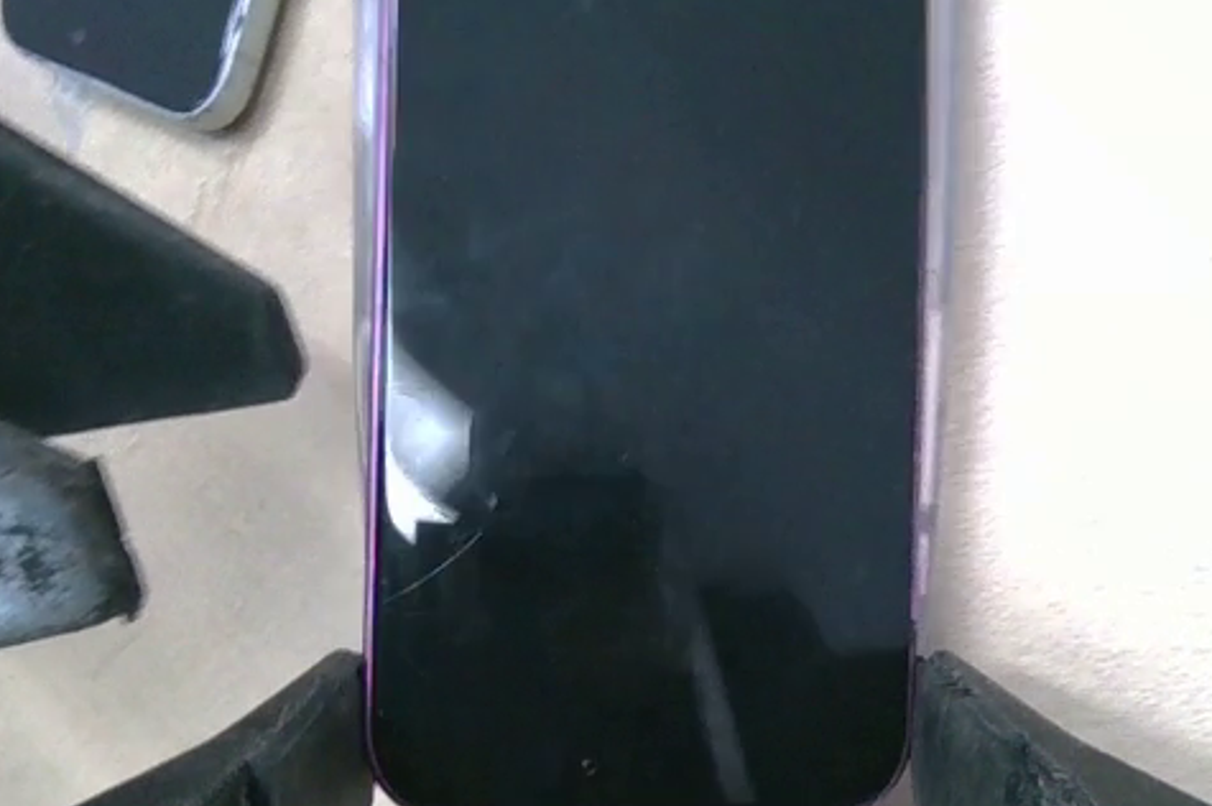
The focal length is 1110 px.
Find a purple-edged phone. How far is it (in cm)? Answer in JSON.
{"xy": [649, 108], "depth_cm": 14.0}
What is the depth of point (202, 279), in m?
0.131
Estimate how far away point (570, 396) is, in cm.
14.0
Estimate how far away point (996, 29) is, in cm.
14.9
